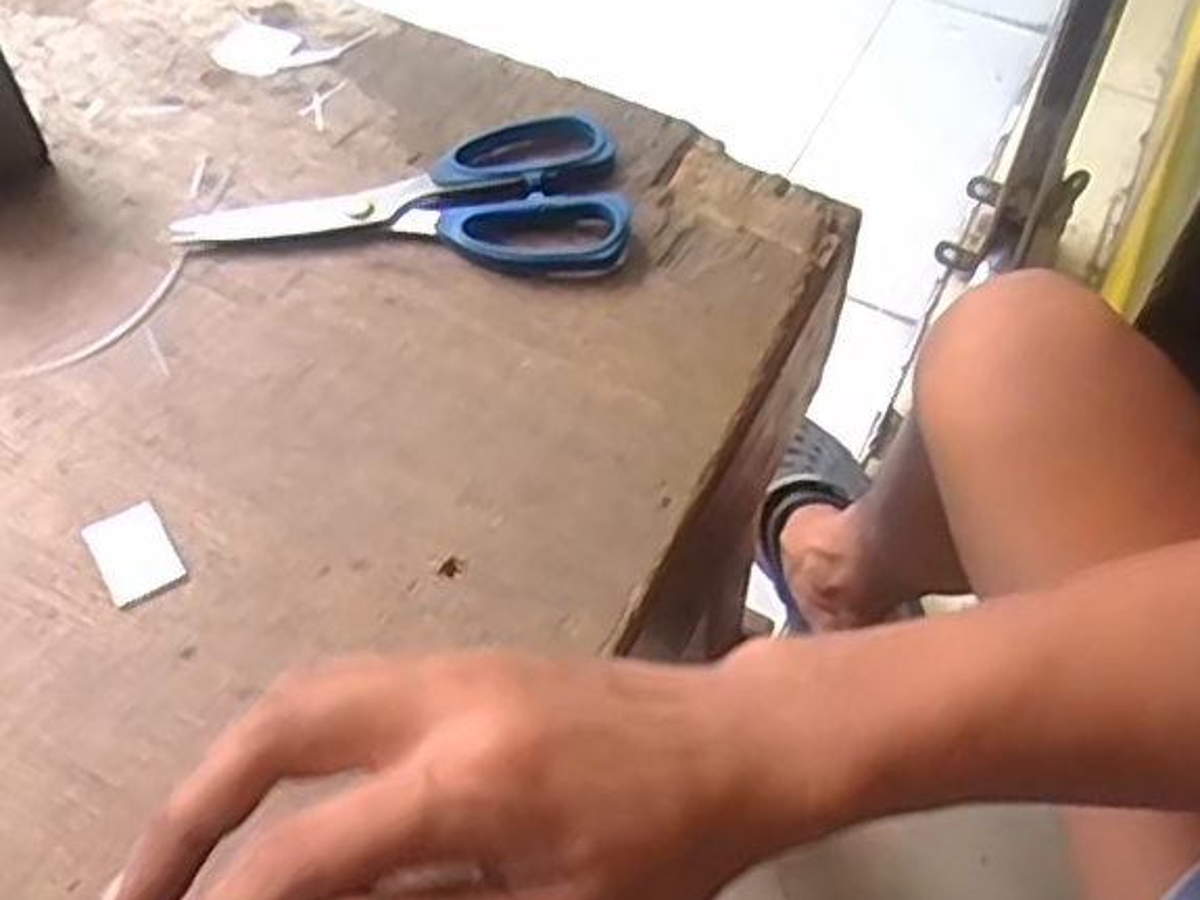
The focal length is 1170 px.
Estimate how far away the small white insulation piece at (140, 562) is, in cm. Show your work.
Opposite edges: (112, 514), (153, 598)
Actual size ≈ 3.0 cm
Size in the image = √((153 − 112)² + (598 − 514)²) = 93 px
Depth = focal length × actual size ÷ size in the image = 1170 × 3.0 ÷ 93 = 37.7 cm
